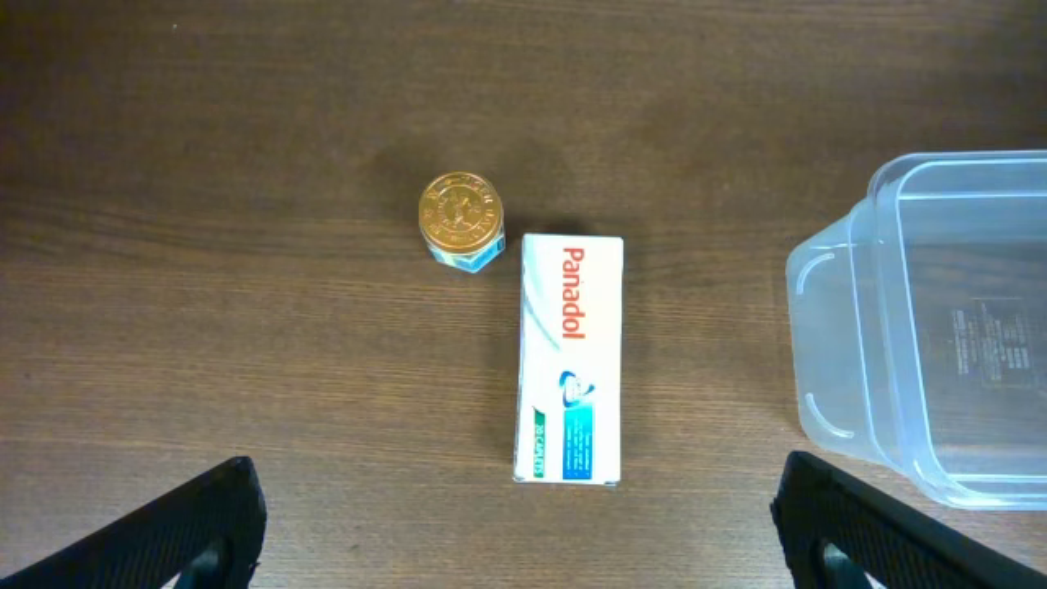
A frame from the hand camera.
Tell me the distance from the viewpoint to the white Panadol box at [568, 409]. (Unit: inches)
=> Roughly 10.0 inches from the viewpoint.
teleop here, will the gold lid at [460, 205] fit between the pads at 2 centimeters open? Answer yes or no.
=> no
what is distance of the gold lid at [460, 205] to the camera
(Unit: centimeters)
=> Maybe 24.8 centimeters.
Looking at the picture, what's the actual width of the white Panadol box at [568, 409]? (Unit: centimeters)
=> 4.8 centimeters
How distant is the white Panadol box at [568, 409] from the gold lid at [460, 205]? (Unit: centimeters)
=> Roughly 10.9 centimeters in a straight line.
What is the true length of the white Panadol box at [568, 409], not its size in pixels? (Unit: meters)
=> I make the white Panadol box at [568, 409] about 0.119 meters.
